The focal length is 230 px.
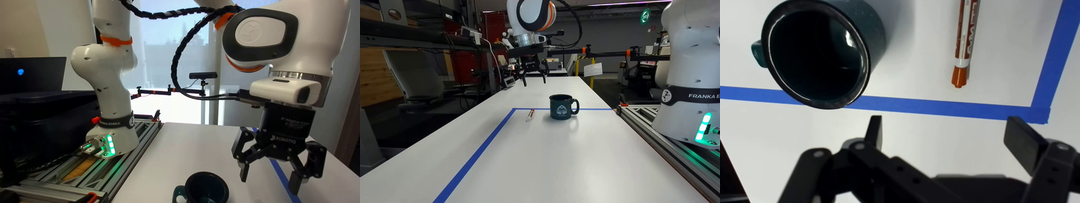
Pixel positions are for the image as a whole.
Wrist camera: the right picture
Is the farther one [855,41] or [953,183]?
[855,41]

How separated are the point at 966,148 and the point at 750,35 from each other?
13.26 inches

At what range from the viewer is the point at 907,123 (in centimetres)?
33.8

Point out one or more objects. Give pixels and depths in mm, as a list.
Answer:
- marker [965,34]: 255 mm

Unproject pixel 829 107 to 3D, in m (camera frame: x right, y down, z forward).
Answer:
(-0.071, 0.005, 0.231)

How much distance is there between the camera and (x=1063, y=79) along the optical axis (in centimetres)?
27.0

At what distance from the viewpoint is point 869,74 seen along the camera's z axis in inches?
8.35

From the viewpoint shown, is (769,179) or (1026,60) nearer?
(1026,60)

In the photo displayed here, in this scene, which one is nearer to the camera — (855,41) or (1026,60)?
(855,41)

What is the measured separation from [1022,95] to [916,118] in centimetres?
14.0

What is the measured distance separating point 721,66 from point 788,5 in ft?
0.729

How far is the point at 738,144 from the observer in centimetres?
40.9

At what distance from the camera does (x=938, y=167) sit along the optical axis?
370mm

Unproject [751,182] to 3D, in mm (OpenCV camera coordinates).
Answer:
(-293, 159, 457)

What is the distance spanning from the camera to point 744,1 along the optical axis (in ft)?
0.924

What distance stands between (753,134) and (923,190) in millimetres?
405

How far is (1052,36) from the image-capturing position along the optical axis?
9.81 inches

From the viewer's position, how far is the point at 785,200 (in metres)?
0.081
